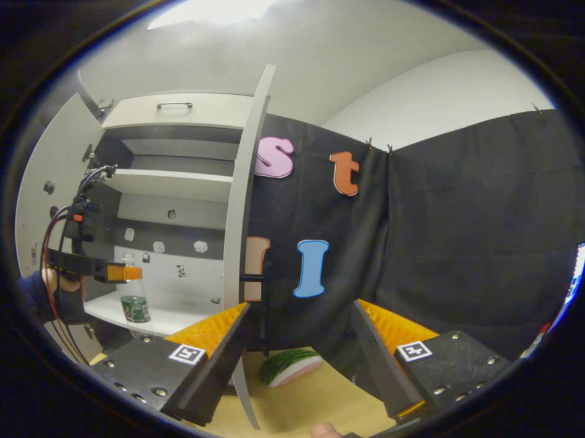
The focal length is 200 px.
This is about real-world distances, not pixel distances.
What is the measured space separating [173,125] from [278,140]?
0.571 metres

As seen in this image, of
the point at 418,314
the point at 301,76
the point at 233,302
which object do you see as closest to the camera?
the point at 233,302

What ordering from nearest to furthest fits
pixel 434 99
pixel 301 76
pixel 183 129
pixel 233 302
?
pixel 233 302 → pixel 183 129 → pixel 434 99 → pixel 301 76

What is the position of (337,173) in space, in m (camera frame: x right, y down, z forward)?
(0.230, -0.267, 0.954)

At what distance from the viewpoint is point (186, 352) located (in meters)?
0.062

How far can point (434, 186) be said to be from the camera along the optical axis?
782mm

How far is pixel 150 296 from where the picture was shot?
0.565 meters

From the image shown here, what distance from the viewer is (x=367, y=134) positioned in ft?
4.660

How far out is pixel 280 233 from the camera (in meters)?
0.838

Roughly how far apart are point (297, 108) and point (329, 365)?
2566 mm

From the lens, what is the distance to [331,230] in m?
0.917

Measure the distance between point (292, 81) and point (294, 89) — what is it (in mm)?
127

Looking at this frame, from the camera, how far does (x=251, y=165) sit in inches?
8.11

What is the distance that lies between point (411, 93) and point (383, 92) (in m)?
0.364

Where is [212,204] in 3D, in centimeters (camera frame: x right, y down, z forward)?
(-30.4, -6.3, 70.4)

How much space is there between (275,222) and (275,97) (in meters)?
1.740

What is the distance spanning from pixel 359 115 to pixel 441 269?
1.663m

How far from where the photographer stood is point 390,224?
0.985 m

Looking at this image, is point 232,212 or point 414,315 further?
point 414,315

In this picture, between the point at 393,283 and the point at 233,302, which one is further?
the point at 393,283

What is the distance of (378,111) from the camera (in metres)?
1.352

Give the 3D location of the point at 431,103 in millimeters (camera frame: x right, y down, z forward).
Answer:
(942, -923, 863)

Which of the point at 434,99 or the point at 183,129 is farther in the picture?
the point at 434,99
